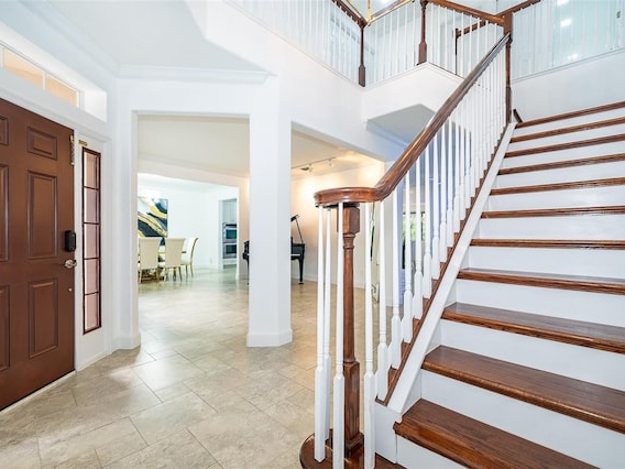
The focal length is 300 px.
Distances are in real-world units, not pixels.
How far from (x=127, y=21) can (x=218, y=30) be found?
628 mm

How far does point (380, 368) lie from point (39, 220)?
2407mm

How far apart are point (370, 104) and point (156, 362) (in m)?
3.65

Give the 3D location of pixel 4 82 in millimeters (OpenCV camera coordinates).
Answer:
(-1836, -913, 1879)

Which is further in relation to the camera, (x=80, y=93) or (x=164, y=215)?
(x=164, y=215)

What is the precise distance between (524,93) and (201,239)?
8.96m

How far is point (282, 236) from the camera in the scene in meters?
2.93

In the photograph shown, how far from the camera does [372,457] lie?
1151 mm

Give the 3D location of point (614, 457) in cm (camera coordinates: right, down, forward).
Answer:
(96, 71, 92)

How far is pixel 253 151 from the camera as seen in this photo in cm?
291

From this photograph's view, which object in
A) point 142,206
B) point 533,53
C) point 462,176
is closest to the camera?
point 462,176

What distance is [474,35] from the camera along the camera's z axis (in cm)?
454

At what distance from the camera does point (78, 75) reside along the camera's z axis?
2.43 meters

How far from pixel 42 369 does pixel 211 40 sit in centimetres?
267

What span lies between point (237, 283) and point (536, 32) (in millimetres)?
6607

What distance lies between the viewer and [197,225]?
31.9ft

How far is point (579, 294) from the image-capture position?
1.31 meters

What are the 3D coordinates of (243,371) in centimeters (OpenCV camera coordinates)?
(-53, 106, 235)

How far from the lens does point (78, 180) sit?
247 centimetres

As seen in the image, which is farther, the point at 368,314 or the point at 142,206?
the point at 142,206

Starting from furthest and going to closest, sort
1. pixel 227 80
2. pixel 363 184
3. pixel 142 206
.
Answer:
pixel 142 206 > pixel 363 184 > pixel 227 80

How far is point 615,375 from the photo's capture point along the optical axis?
106 centimetres

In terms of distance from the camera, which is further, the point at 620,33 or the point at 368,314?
the point at 620,33
